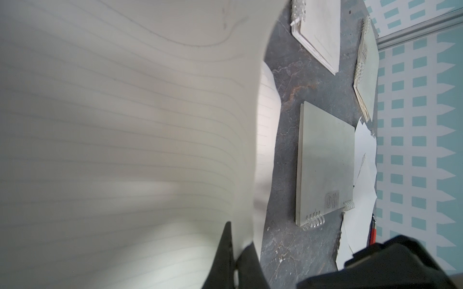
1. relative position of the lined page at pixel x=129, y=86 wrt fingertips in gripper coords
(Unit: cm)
left 5.7cm, up 7.3cm, forward 2.9cm
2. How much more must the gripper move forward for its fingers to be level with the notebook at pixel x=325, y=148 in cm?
16.1cm
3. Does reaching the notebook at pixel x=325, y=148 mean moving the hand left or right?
right
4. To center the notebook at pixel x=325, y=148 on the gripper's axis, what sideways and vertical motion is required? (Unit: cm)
right 14.6cm, down 3.9cm
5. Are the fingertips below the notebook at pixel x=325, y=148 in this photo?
yes
